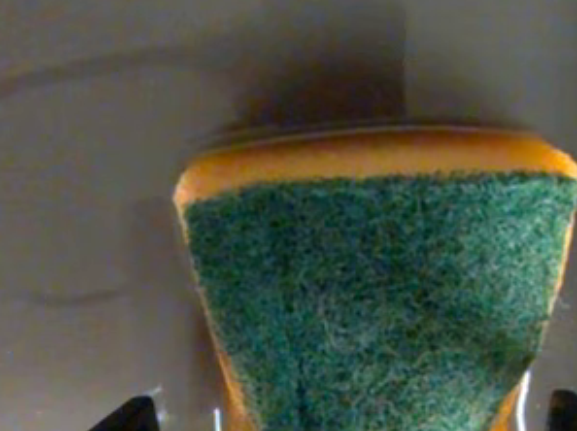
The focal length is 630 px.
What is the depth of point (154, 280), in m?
0.108
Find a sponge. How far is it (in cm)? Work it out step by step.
Location: (379, 239)
Edges: (214, 339), (541, 339)
Apparent size = 541 − 214 = 327 px
Physical size ≈ 4.7 cm
Depth = focal length × physical size ÷ apparent size = 630 × 4.7 ÷ 327 = 9.1 cm
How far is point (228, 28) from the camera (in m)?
0.100
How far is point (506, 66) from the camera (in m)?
0.104
